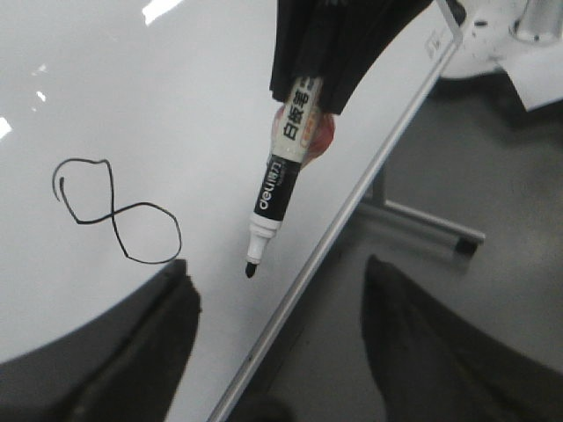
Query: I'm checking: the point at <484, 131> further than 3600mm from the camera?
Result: No
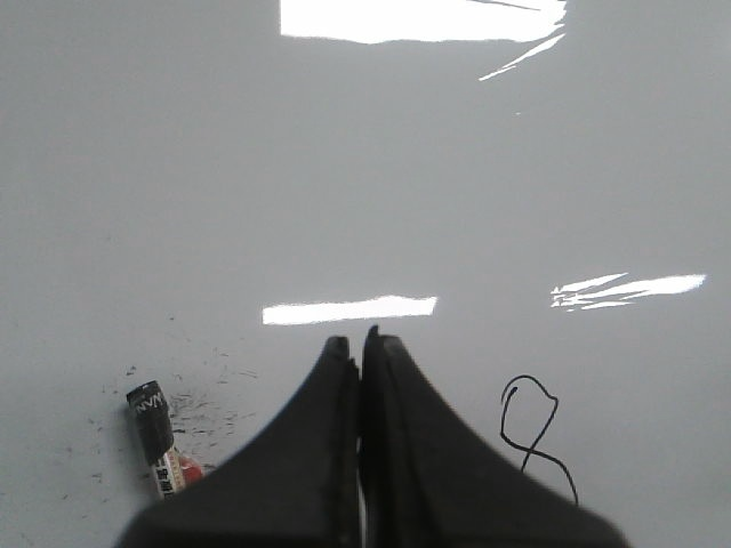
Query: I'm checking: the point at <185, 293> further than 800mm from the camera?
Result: No
